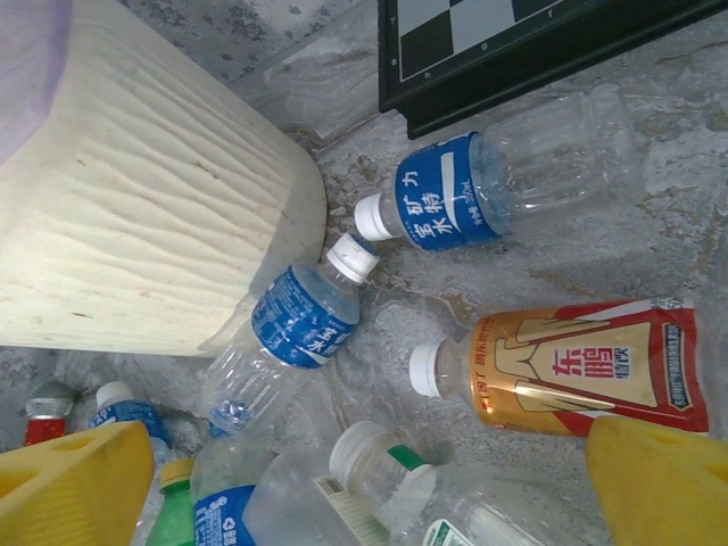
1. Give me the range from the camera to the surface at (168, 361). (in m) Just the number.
0.463
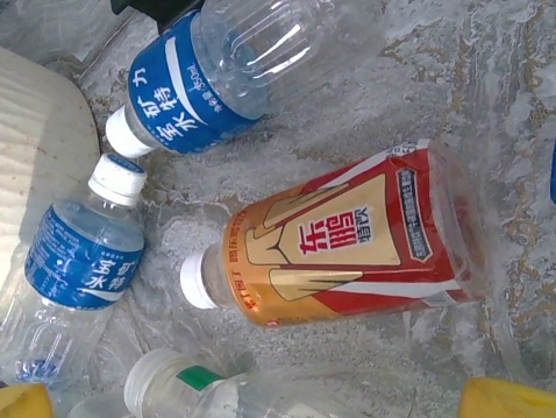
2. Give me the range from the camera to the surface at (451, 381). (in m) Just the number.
0.189
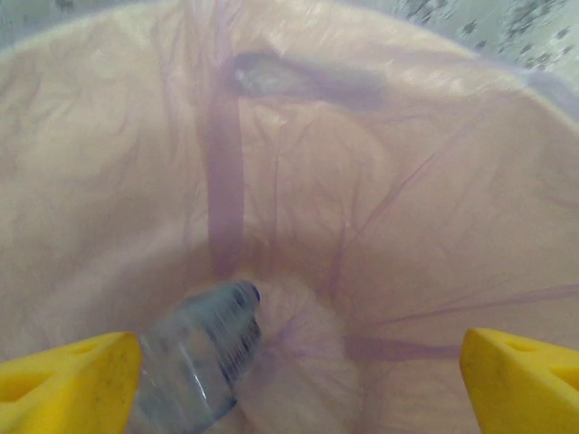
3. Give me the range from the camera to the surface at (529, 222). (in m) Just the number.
0.155
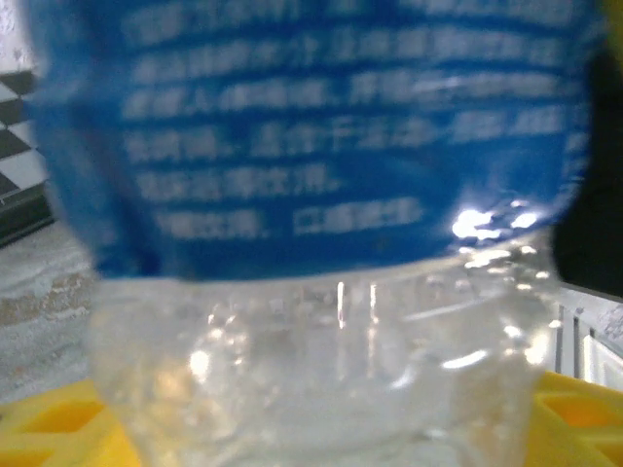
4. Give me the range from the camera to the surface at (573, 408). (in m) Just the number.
0.069
